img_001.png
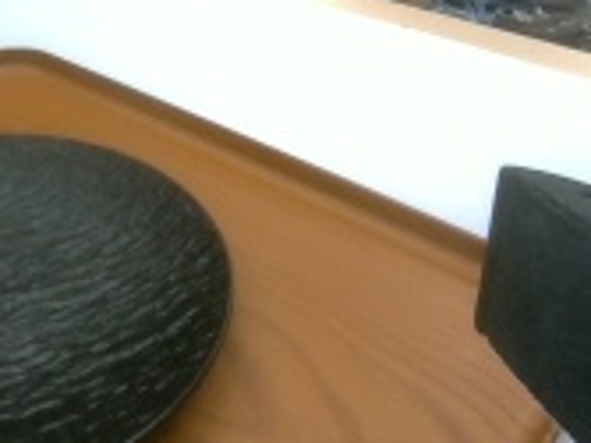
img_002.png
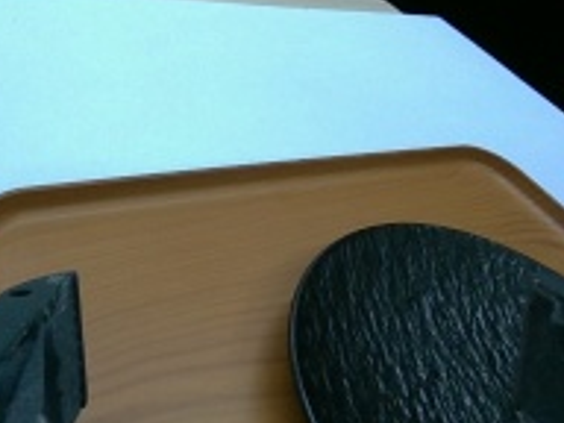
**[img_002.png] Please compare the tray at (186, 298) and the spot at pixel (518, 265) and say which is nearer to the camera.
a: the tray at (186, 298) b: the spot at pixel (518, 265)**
a: the tray at (186, 298)

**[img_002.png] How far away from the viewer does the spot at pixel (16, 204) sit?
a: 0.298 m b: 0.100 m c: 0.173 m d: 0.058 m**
a: 0.298 m

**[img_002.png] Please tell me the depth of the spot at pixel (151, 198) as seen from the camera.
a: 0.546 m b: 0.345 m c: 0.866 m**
b: 0.345 m

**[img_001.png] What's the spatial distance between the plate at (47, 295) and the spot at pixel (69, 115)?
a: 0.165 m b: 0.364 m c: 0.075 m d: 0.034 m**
a: 0.165 m

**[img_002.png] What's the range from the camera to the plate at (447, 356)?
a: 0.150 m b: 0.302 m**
b: 0.302 m

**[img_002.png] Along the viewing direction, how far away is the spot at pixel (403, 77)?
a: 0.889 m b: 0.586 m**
b: 0.586 m

